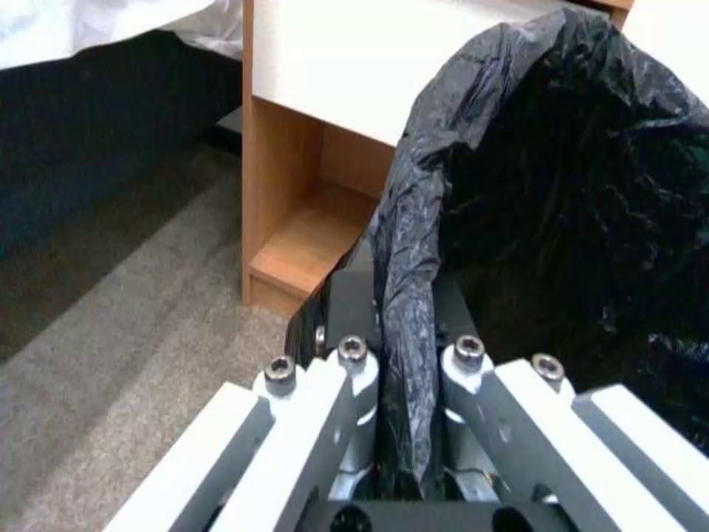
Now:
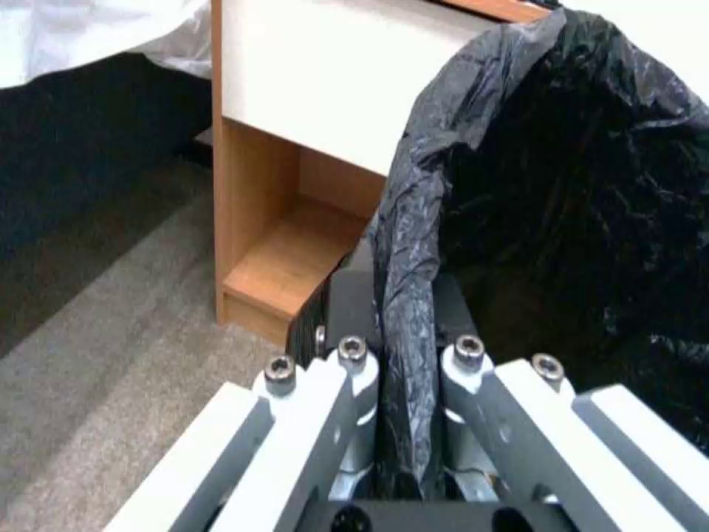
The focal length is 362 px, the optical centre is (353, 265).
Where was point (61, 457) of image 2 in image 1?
[97, 431]
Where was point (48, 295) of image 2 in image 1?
[79, 275]
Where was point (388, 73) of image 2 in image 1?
[424, 48]
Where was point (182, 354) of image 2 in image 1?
[210, 334]
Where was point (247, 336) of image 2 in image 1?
[273, 318]
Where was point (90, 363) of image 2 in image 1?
[121, 342]
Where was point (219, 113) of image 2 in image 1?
[249, 92]
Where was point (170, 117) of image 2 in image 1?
[198, 97]
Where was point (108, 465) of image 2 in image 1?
[142, 440]
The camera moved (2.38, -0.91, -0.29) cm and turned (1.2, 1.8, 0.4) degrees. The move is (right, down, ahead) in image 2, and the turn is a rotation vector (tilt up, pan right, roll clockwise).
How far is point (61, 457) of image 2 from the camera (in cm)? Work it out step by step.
Match in image 1: (97, 431)
Lens distortion: small, but non-square pixels can throw off triangulation
Estimated depth ≈ 44.0 cm
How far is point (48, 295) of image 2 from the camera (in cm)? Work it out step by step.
Match in image 1: (79, 275)
Lens distortion: small
Corrected for the turn = (79, 275) rotated by (-1.2, -1.8, -0.4) degrees = (61, 285)
Parallax in x = 61 - 48 = 13 px
Pixels from centre = 61 - 353 = -292 px
Depth = (focal length × move right - pixels from centre × move ahead) / parallax = (362 × 2.38 - (-292) × (-0.29)) / 13 = (861.56 - 84.68) / 13 = 776.88 / 13 = 59.8 cm
